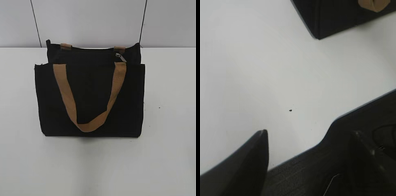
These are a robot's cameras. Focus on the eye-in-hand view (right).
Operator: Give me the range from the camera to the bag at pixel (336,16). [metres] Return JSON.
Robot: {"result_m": 0.370}
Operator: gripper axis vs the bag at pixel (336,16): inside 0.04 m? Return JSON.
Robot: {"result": false}
